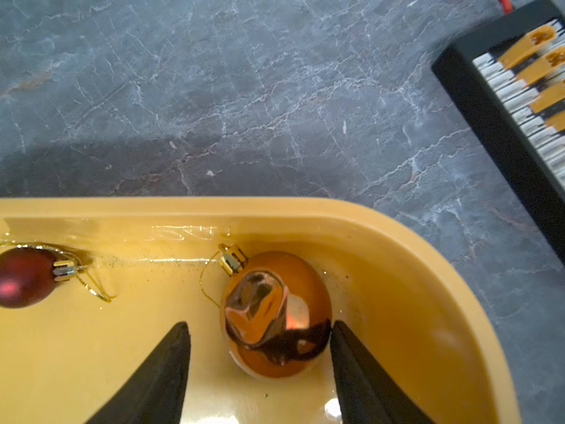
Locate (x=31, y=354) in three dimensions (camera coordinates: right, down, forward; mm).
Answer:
(-133, 70, 115)

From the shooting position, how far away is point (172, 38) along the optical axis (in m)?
0.154

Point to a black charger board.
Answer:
(552,121)

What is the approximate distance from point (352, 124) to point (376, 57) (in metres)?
0.049

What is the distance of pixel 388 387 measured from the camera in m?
0.063

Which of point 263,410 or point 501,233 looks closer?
point 263,410

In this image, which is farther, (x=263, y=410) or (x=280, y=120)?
(x=280, y=120)

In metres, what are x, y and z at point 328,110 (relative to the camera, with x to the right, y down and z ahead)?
(0.028, -0.060, 0.151)

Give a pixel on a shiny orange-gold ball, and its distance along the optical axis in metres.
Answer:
(277, 312), 0.088 metres

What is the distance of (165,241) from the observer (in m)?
0.119

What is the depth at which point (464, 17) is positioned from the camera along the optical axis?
16.6 cm

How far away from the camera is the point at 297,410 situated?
0.118m

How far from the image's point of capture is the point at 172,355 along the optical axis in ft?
0.225

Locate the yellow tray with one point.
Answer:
(405, 257)

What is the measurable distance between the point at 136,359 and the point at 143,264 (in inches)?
1.77

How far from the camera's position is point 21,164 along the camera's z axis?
0.134 m

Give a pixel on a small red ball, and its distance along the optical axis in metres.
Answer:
(18, 276), 0.103 metres

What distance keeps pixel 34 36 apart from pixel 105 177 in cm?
11.8

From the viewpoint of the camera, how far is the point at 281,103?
15.0cm

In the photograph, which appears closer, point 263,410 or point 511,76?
point 263,410

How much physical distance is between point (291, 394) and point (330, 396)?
19 mm
